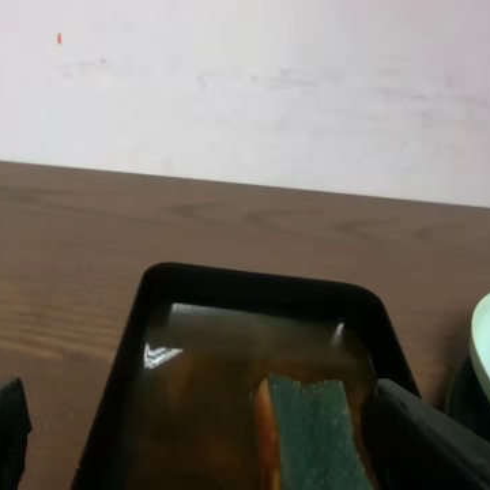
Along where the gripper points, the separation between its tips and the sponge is 10 centimetres.
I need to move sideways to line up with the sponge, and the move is 7 centimetres to the right.
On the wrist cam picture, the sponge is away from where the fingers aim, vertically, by 13 centimetres down.
